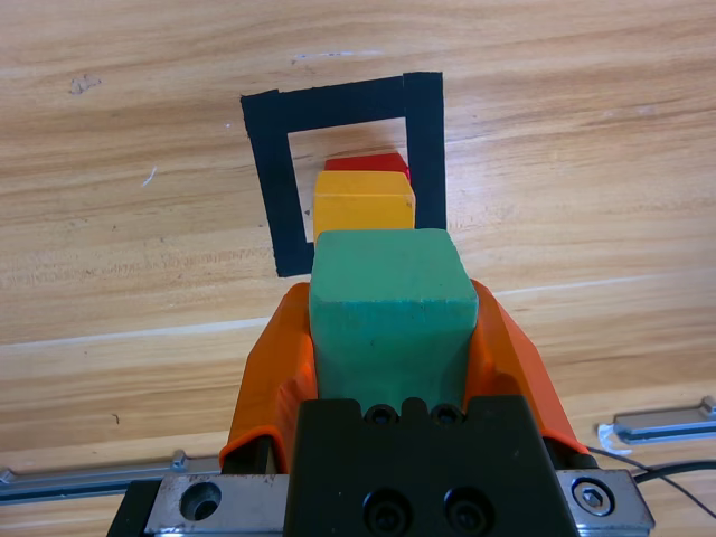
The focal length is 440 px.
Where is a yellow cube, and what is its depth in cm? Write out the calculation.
Location: (351, 200)
Endpoints: (313, 206), (414, 206)
Size in pixels = 414 - 313 = 101 px
Real size ≈ 3.8 cm
Depth = focal length · real size / size in pixels = 440 · 3.8 / 101 = 16.6 cm
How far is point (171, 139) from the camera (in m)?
0.231
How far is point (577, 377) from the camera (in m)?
0.305
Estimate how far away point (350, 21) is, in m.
0.209
